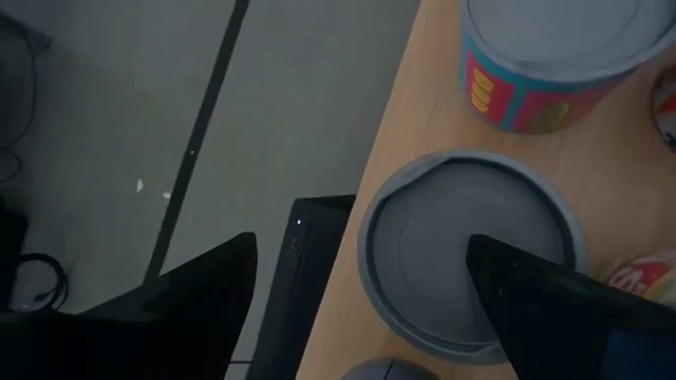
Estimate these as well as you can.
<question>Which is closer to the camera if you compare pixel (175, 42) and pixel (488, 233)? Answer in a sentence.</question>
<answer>Pixel (488, 233) sits closer.</answer>
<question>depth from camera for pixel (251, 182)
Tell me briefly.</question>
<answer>Depth: 137 centimeters.</answer>
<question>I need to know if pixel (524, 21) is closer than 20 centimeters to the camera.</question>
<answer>yep</answer>
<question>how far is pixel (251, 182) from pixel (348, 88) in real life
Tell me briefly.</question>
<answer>Looks like 53 centimeters.</answer>
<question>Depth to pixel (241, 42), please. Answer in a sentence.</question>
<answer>I'd say 147 centimeters.</answer>
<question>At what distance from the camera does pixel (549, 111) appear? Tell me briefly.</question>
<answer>About 12 centimeters from the camera.</answer>
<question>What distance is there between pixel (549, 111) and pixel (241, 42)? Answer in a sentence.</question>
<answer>The distance is about 157 centimeters.</answer>
